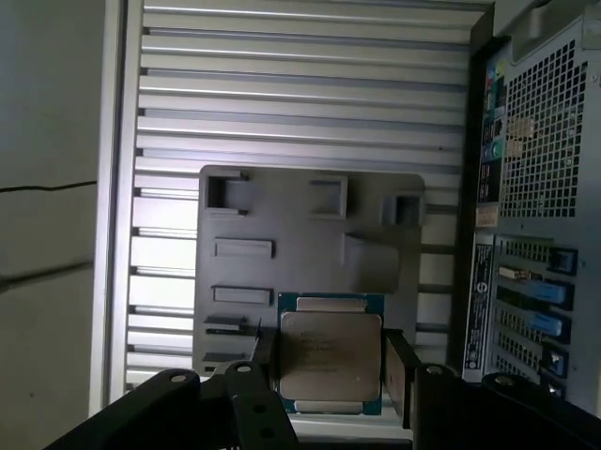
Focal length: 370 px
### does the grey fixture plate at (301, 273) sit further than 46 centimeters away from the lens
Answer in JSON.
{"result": false}

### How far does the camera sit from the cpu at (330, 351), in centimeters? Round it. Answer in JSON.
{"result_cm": 16}

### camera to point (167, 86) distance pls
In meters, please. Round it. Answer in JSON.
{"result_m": 0.36}

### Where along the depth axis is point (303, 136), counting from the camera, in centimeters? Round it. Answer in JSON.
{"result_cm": 36}

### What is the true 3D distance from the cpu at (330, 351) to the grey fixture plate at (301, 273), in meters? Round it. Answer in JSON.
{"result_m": 0.21}

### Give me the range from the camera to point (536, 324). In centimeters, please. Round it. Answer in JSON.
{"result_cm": 24}

